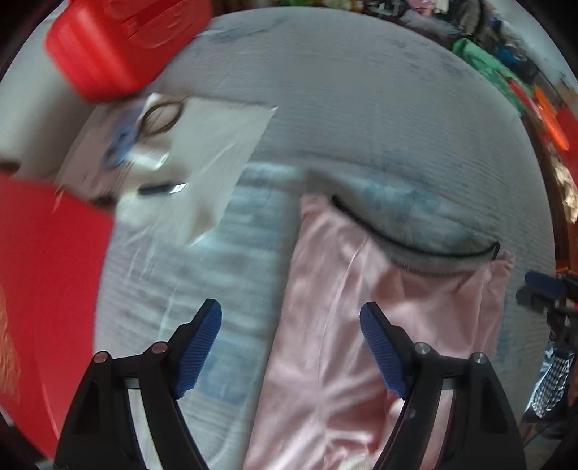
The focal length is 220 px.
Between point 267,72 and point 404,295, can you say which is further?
point 267,72

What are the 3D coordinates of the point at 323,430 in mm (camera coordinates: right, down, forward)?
(30, 147, 131)

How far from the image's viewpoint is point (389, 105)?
0.681ft

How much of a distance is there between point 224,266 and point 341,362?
112mm

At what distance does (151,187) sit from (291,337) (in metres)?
0.177

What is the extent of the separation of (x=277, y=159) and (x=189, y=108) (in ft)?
0.406

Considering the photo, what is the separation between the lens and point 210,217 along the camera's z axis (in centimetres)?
16.9

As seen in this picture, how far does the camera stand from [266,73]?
209 mm

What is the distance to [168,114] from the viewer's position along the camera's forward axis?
0.194 m

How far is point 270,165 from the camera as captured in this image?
17.9cm

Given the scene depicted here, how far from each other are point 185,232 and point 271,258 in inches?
2.92

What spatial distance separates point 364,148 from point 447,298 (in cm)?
16.0

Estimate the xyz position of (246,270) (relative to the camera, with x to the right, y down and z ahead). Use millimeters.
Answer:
(-30, 18, 161)

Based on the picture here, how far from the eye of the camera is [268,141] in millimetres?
192

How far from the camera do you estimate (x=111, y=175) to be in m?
0.179

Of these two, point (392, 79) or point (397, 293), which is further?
point (392, 79)

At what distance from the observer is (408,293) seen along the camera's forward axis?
155mm

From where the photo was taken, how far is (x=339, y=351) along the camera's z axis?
0.146m

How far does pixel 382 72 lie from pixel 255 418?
0.426 meters

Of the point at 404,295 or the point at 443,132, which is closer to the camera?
the point at 404,295

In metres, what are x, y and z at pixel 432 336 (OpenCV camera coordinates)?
(0.119, 0.074, 0.143)
